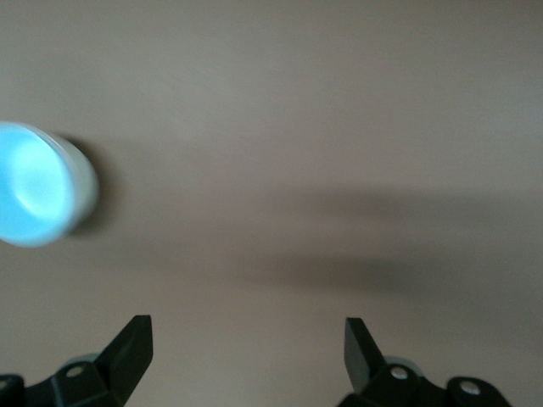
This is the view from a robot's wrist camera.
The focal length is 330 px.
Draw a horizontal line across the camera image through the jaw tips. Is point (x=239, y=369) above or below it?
below
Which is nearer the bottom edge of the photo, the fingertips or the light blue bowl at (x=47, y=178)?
the fingertips
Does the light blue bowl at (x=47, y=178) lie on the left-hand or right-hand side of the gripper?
left
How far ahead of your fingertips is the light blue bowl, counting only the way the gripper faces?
218 mm
